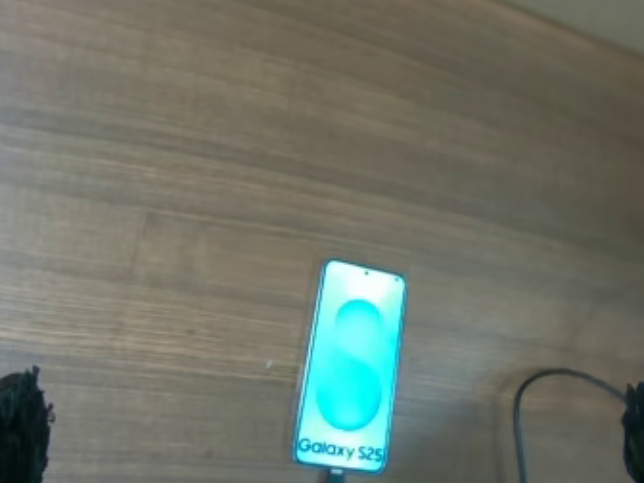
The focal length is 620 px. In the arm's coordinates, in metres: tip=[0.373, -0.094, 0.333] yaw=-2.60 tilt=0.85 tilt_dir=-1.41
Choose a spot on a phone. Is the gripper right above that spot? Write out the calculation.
Phone: pixel (345, 401)
Where the gripper would land: (140, 396)
Offset right in the picture ≈ 0.143 m
Offset up in the picture ≈ -0.002 m
Picture right, in the arm's axes = (cos(yaw), sin(yaw)) = (cos(-2.60), sin(-2.60)) = (-0.857, -0.516)
Picture up, in the arm's axes = (-sin(yaw), cos(yaw)) = (0.516, -0.857)
Move = offset right * picture right + offset up * picture up = 0.143 * (-0.857, -0.516) + (-0.002) * (0.516, -0.857) = (-0.124, -0.072) m
Target = tip + move = (0.373, -0.094) + (-0.124, -0.072) = (0.249, -0.166) m
Length of the move = sqrt((-0.124)^2 + (-0.072)^2) = 0.143 m
Lined up (within 0.02 m)? 0.143 >= 0.02, so no
